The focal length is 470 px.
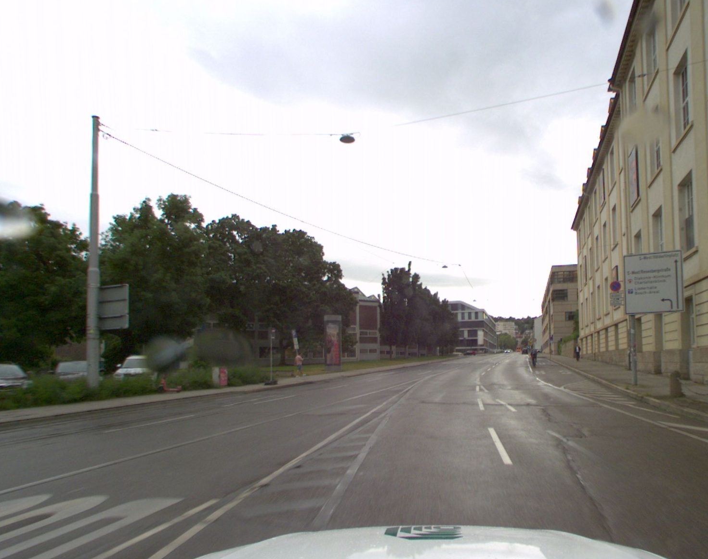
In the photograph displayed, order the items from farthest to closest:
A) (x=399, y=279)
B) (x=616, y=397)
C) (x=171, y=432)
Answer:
(x=399, y=279) > (x=616, y=397) > (x=171, y=432)

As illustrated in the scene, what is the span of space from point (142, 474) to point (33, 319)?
98.8 ft

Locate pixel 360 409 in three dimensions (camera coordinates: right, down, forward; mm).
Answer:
(223, 3594, 12824)

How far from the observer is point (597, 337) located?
4283 cm

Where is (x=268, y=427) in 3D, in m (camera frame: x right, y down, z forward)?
(-1.82, 3.22, 10.24)

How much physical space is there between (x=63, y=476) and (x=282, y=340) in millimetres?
50754

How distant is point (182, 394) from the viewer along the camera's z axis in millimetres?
20404

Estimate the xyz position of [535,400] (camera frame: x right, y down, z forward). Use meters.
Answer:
(5.43, 3.52, 12.94)

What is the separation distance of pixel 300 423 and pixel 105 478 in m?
4.64

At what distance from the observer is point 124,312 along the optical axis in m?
18.7

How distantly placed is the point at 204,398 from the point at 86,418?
17.3ft

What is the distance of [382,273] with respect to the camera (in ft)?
238

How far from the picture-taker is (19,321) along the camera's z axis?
3145 cm

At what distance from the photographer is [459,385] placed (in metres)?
19.3

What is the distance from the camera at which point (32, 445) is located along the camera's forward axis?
396 inches

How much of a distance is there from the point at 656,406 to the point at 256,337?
178 ft

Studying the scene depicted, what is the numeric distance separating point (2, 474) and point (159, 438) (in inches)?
110

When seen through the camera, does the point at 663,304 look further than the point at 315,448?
Yes

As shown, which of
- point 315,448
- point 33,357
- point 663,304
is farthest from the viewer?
point 33,357

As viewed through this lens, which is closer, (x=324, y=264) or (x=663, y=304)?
(x=663, y=304)

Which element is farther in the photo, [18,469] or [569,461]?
[18,469]

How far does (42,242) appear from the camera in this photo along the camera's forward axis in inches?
1251

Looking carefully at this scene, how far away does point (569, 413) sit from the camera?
1012 centimetres
